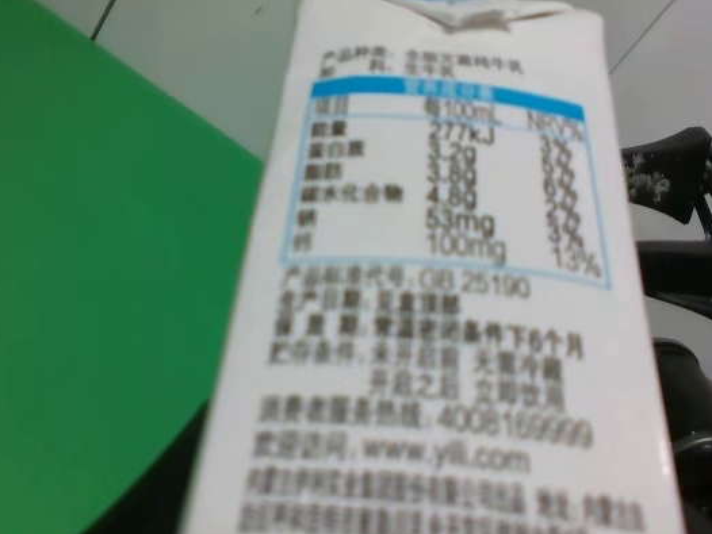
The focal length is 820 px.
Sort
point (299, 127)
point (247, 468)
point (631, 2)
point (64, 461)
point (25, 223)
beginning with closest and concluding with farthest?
point (247, 468) < point (299, 127) < point (64, 461) < point (25, 223) < point (631, 2)

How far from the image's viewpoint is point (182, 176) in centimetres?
67.3

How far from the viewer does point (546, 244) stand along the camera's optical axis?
7.3cm

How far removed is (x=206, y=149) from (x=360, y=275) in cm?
68.4

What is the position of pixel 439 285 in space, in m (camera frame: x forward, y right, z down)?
(0.070, 0.007, 0.002)

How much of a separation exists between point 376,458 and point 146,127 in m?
0.671

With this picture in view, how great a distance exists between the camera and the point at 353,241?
0.073 metres

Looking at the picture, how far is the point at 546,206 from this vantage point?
0.250 feet

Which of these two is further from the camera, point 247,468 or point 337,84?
point 337,84

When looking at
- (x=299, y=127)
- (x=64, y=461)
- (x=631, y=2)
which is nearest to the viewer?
(x=299, y=127)

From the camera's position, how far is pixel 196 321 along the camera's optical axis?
0.553 metres

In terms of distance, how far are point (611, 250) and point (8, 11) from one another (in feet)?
2.377

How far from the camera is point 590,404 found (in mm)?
65

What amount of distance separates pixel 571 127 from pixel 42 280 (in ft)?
1.510

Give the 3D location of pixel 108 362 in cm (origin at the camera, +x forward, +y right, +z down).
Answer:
(47.8, -14.4, 5.6)

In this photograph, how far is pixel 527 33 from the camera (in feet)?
0.305

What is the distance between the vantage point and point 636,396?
6.5 centimetres

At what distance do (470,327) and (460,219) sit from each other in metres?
0.011

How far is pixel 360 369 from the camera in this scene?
6.6cm

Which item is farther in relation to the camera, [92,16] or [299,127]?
[92,16]

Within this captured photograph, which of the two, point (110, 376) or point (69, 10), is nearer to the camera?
point (110, 376)

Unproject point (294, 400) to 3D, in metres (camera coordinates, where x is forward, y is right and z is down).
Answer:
(0.064, -0.005, 0.010)
